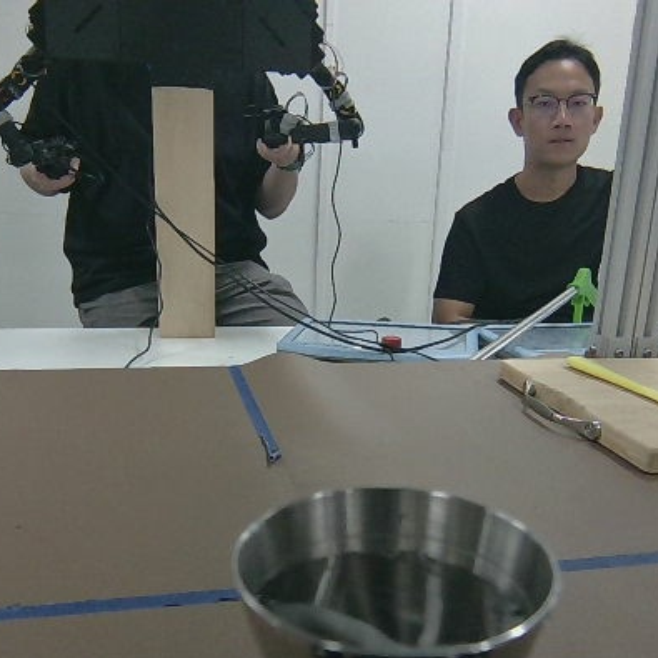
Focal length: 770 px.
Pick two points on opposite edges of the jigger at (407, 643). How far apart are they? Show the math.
Real span ~ 3.9 cm
Opposite edges: (259, 643), (530, 643)
Apparent span = 530 - 259 = 271 px
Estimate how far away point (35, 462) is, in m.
0.479
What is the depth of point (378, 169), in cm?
259.8
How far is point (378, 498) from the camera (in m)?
0.143
